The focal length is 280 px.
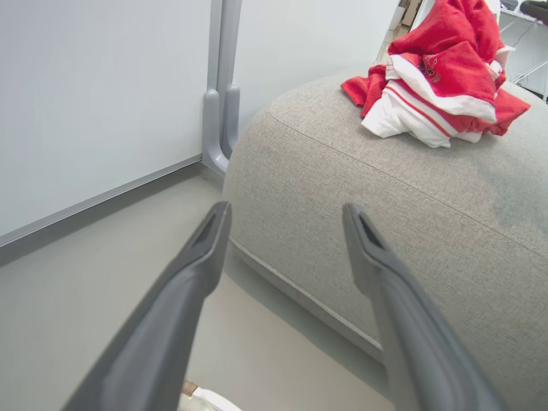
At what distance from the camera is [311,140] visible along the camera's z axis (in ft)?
1.093

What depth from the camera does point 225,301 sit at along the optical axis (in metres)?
0.498

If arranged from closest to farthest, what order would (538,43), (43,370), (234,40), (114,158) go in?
(43,370)
(114,158)
(234,40)
(538,43)

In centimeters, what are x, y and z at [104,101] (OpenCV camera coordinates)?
(-26.9, -16.5, 43.6)

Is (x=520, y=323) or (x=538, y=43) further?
(x=538, y=43)

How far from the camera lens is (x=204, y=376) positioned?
1.332 feet

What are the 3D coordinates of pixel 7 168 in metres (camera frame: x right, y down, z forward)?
(-0.371, -0.052, 0.377)

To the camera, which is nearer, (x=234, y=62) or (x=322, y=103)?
(x=322, y=103)

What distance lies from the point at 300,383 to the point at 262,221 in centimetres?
25.8

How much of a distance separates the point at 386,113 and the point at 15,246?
640 millimetres

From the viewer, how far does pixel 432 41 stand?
12.73 inches

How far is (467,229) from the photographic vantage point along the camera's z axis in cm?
27.1

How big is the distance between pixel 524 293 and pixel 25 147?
0.623 metres

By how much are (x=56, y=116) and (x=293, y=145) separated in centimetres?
34.5

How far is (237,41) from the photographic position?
583 millimetres

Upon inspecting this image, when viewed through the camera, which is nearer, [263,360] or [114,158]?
[263,360]

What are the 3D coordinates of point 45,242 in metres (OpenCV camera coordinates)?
(-0.418, 0.068, 0.507)

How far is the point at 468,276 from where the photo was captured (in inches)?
10.68

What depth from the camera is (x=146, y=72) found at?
46.5 cm

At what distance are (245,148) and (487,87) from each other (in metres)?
0.283

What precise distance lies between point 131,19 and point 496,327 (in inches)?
23.82

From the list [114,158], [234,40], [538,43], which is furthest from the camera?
[538,43]

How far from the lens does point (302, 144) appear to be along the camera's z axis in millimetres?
336
